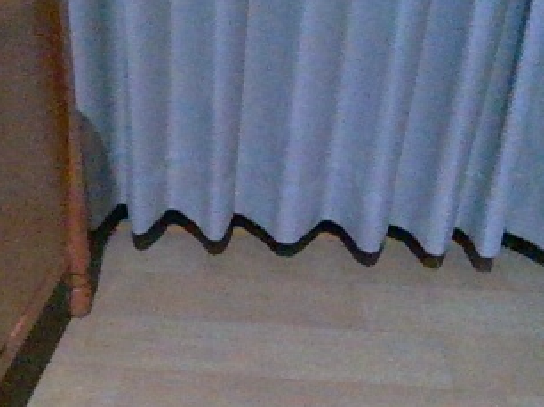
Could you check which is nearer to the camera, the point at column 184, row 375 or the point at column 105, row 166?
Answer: the point at column 184, row 375
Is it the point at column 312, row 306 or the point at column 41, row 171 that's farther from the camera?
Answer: the point at column 312, row 306
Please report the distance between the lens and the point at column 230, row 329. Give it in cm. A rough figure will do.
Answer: 103 centimetres
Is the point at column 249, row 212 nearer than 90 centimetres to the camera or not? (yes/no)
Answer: no
